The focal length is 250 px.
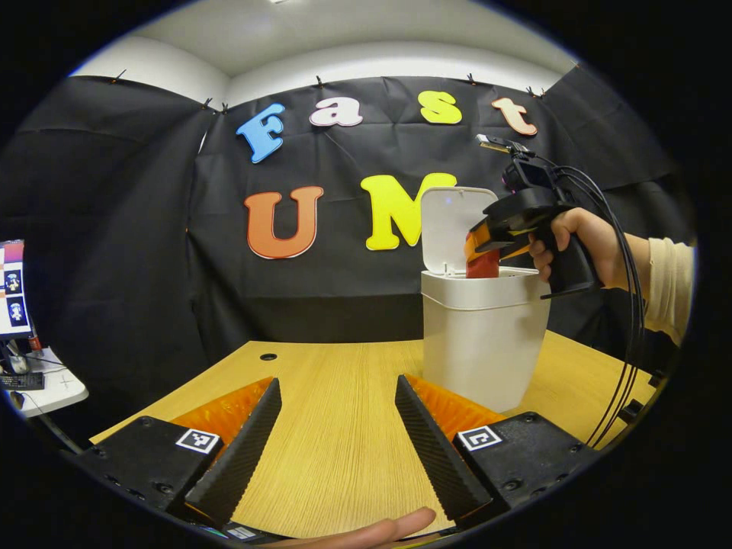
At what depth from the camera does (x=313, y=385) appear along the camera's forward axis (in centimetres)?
47.6

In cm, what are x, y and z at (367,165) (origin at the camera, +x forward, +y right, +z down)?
(78.5, 1.3, -43.6)

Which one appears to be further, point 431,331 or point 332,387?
point 332,387

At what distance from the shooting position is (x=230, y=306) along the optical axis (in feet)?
2.531

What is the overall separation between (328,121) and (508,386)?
3.519 ft

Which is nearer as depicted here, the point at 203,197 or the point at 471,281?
the point at 471,281

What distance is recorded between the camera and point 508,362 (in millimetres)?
286

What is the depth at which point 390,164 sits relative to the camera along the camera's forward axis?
0.785 meters

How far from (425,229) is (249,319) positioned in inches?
26.48

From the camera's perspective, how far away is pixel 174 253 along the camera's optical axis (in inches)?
26.19

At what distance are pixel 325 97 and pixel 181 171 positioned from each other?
69.7cm

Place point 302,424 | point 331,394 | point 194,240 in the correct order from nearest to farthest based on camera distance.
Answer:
point 302,424 → point 331,394 → point 194,240

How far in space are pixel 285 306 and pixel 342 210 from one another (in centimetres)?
40.8

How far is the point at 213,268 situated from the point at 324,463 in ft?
2.566

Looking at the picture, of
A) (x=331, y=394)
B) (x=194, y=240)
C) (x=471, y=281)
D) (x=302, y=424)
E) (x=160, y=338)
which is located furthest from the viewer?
(x=194, y=240)

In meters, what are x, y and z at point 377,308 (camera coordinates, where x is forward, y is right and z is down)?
(0.751, 0.035, 0.119)

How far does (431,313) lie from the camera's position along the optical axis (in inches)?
15.24

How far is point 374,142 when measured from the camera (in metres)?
0.783

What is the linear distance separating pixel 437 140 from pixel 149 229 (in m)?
1.110

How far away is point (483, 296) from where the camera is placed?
280mm

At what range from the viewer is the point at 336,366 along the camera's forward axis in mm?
582

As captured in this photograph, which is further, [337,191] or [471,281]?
[337,191]

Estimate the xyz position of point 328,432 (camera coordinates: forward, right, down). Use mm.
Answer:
(314, -54, 291)
